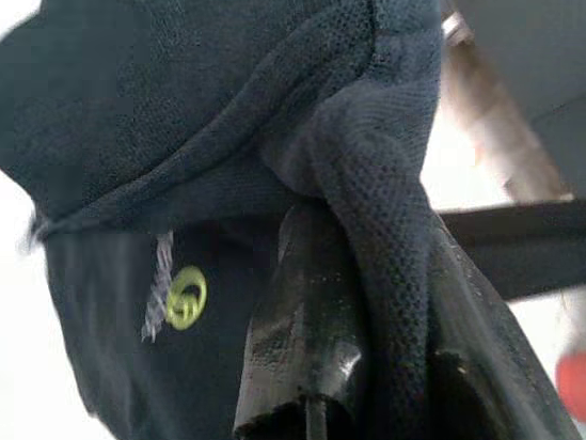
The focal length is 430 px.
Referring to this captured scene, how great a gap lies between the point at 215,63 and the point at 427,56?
0.05 metres

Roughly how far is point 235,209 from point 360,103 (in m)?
0.05

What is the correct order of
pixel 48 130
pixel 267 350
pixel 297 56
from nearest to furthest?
pixel 267 350 < pixel 297 56 < pixel 48 130

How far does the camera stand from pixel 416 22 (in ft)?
0.25

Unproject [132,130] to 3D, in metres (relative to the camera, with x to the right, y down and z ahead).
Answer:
(-0.043, -0.024, 0.114)

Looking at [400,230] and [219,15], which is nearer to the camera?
[400,230]

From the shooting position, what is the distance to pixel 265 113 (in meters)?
0.09

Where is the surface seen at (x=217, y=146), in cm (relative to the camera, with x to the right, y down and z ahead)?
(-1.7, -1.7, 9.8)

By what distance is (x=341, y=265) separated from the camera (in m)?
0.06

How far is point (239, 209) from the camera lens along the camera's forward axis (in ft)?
0.34

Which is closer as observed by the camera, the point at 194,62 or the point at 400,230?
the point at 400,230

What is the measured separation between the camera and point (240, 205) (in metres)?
0.10

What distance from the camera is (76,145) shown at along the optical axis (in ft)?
0.41

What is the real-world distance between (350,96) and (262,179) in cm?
3.5

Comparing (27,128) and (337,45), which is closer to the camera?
(337,45)

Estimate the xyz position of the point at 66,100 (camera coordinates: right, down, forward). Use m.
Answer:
(-0.064, -0.034, 0.120)

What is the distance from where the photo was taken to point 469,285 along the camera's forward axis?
0.06 meters

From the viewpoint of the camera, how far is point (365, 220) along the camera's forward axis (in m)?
0.06

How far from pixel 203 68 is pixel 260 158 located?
25 millimetres

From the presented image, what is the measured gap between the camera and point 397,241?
0.06 meters

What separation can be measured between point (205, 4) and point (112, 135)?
0.05 metres

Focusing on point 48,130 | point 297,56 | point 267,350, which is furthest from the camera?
point 48,130
